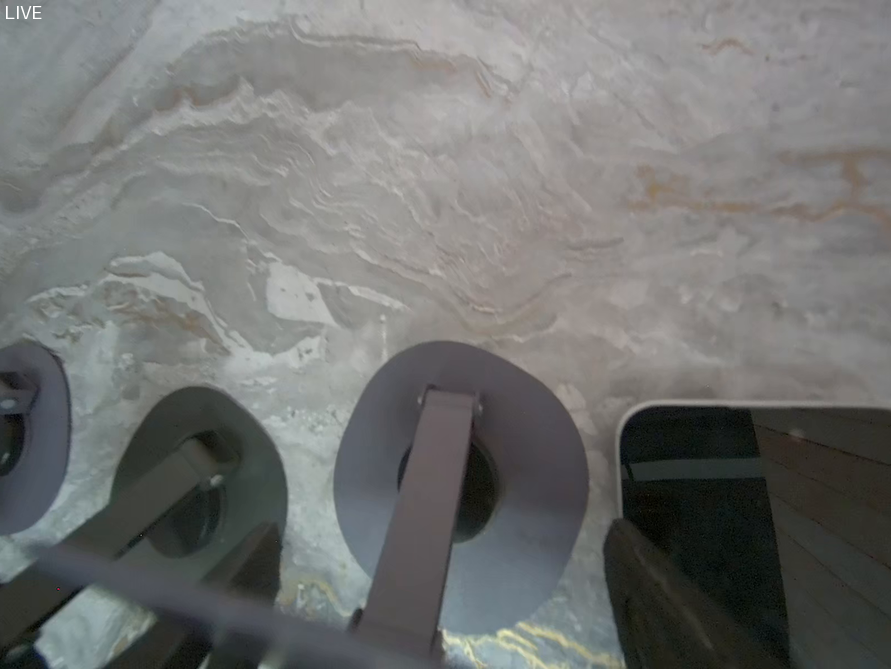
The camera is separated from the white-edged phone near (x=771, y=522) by 96 mm.
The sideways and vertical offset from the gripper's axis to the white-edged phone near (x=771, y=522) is 86 mm to the right and 2 mm up.
